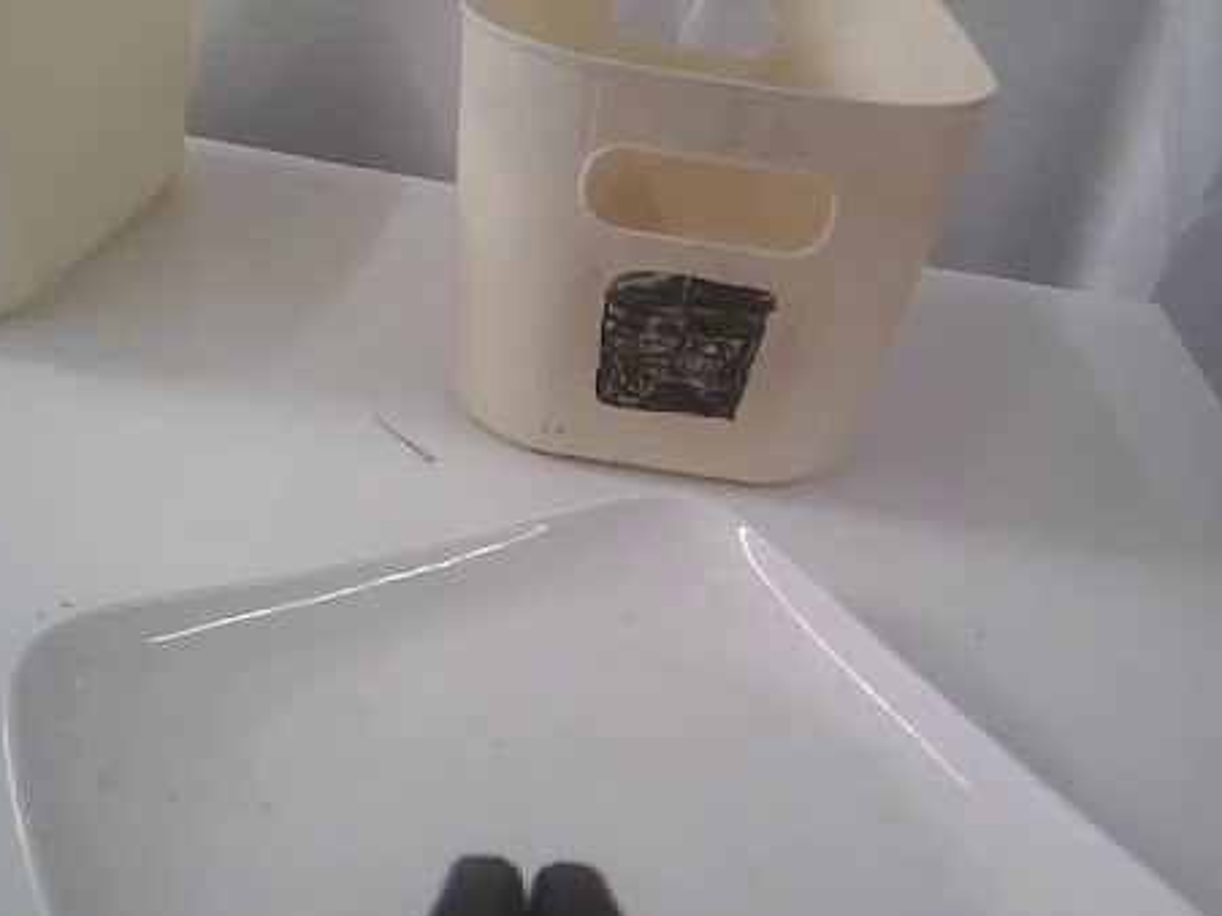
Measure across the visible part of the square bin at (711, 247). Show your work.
Actual span ≈ 14.6 cm
Edges: (459, 242), (930, 242)
Span in pixels = 930 - 459 = 471 px
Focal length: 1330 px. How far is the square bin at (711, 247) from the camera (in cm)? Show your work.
Distance from the camera = focal length × actual span / span in pixels = 1330 × 14.6 / 471 = 41.2 cm
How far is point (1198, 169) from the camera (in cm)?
69.5
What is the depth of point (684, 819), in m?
0.347
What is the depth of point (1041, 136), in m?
0.704
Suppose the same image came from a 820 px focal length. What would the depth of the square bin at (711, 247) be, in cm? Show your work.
Distance from the camera = focal length × actual span / span in pixels = 820 × 14.6 / 471 = 25.4 cm
